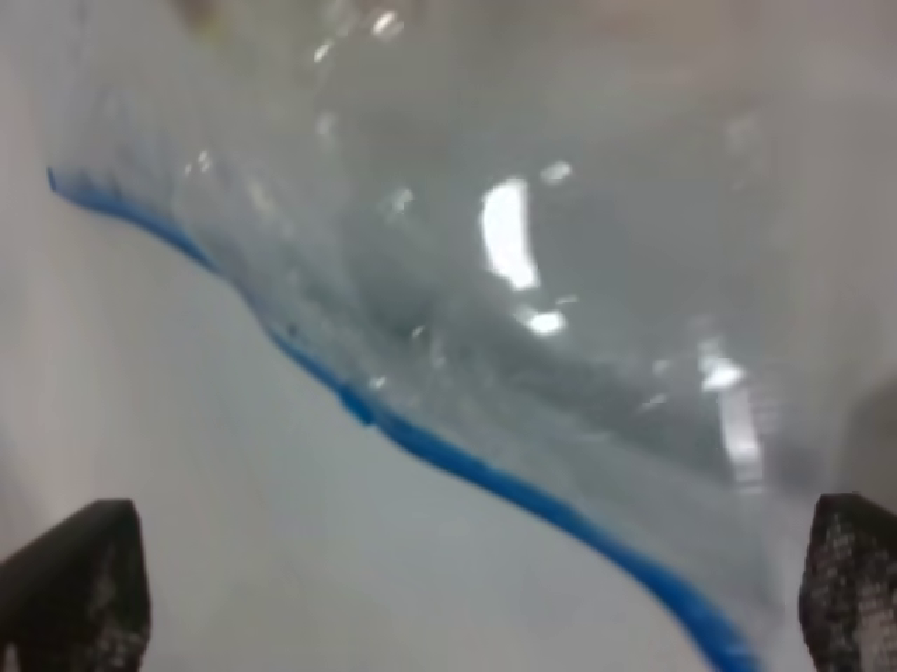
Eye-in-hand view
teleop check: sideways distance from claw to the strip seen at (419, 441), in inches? 0.3 inches left.
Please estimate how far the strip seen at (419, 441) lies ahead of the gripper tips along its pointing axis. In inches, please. 4.0 inches.
